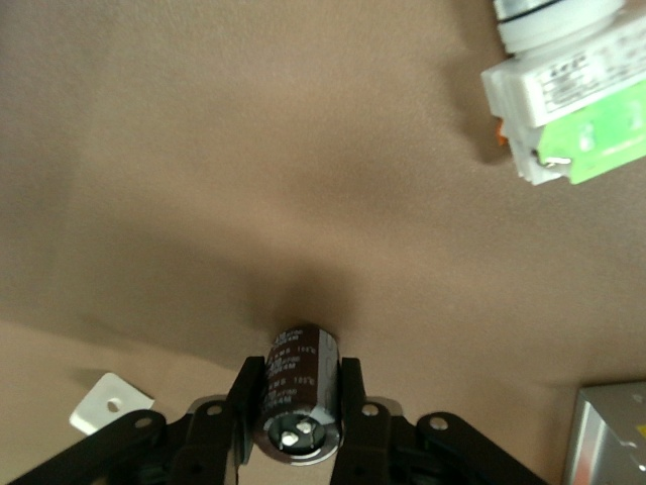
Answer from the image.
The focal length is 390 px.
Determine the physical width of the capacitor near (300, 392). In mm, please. Somewhere near 25 millimetres.
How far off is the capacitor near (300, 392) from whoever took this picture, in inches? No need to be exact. About 5 inches.
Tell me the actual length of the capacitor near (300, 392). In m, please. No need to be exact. 0.05 metres.
